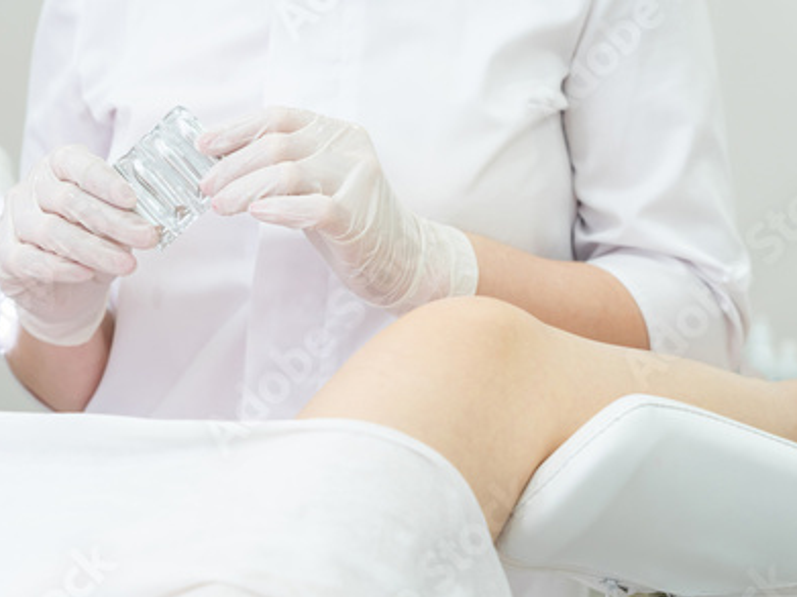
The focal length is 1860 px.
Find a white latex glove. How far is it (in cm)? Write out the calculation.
Pixel: (337, 206)
Edge pixels: (217, 129), (473, 294)
Size in pixels = √((473 - 217)² + (294 - 129)²) = 305 px
Physical size ≈ 18.7 cm
Distance = focal length · physical size / size in pixels = 1860 · 18.7 / 305 = 114.0 cm
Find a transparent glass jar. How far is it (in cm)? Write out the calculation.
Pixel: (168, 174)
Edge pixels: (164, 247), (174, 109)
Size in pixels = √((174 - 164)² + (247 - 109)²) = 138 px
Physical size ≈ 8.6 cm
Distance = focal length · physical size / size in pixels = 1860 · 8.6 / 138 = 115.9 cm
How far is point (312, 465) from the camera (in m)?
0.855
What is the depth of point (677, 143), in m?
1.284
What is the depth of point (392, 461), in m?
0.868
